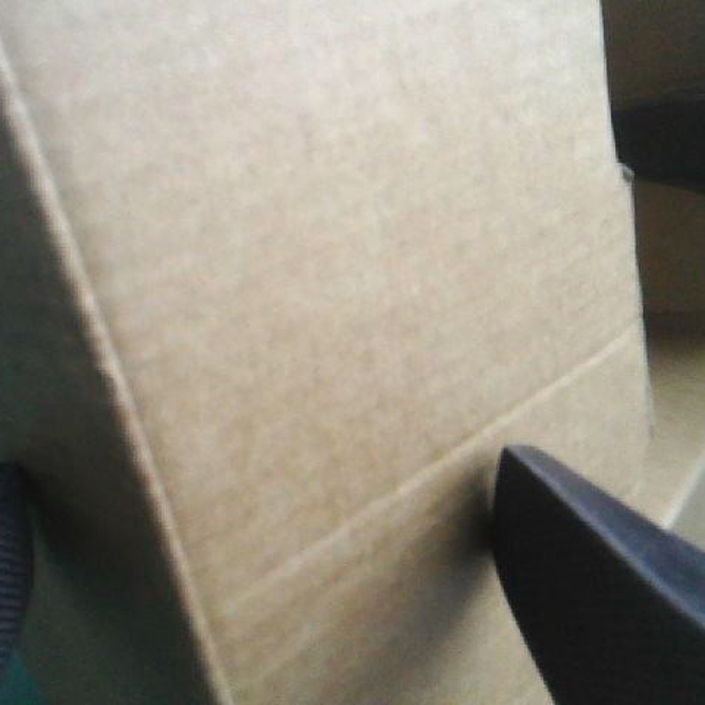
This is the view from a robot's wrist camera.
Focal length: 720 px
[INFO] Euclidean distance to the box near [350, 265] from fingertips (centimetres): 4.4
